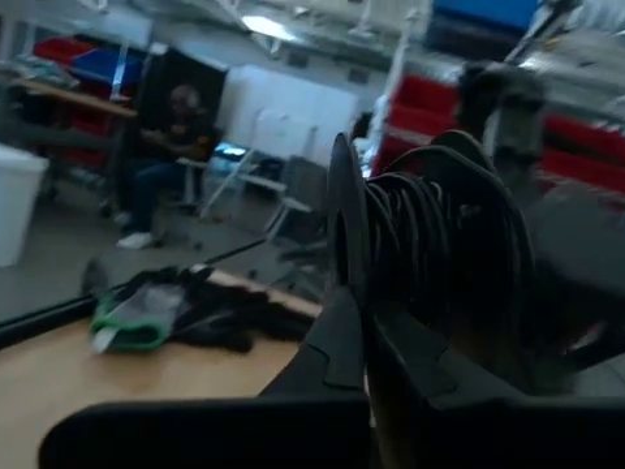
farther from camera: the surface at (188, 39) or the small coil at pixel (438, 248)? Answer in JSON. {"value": "surface at (188, 39)"}
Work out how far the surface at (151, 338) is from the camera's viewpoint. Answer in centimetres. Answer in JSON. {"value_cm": 45}
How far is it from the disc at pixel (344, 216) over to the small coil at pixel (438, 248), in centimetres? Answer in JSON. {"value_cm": 3}
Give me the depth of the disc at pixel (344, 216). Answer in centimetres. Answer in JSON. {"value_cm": 12}
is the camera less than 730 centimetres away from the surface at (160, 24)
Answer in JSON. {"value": true}
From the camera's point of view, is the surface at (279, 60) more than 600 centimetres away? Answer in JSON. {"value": false}
